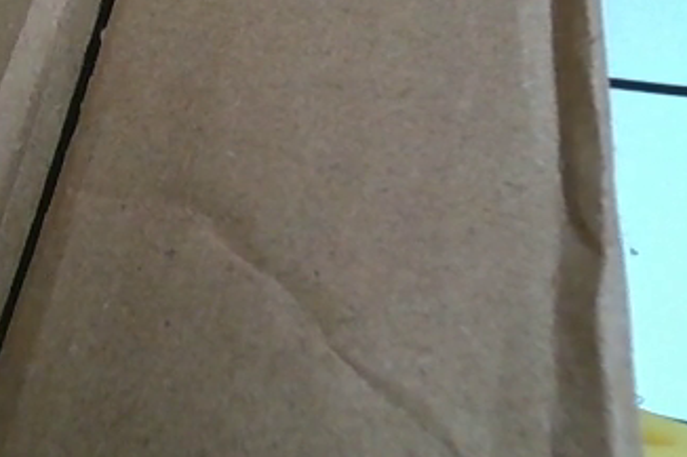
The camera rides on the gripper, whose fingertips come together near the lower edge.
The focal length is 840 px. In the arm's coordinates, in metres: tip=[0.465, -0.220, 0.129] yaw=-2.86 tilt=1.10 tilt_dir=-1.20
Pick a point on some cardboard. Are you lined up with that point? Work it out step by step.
Cardboard: pixel (302, 150)
Spot straight below the gripper: (288, 436)
Error right in the image ≈ 0.008 m
Error up in the image ≈ 0.010 m
Image right, in the arm's axes = (cos(yaw), sin(yaw)) = (cos(-2.86), sin(-2.86)) = (-0.961, -0.278)
Image up, in the arm's axes = (-sin(yaw), cos(yaw)) = (0.278, -0.961)
Move = error right × image right + error up × image up = 0.008 × (-0.961, -0.278) + 0.010 × (0.278, -0.961) = (-0.005, -0.012) m
Goal = tip + move = (0.465, -0.220) + (-0.005, -0.012) = (0.460, -0.232) m
Distance to move = √((-0.005)² + (-0.012)²) = 0.013 m
Lined up (within 0.02 m)? 0.013 < 0.02, so yes
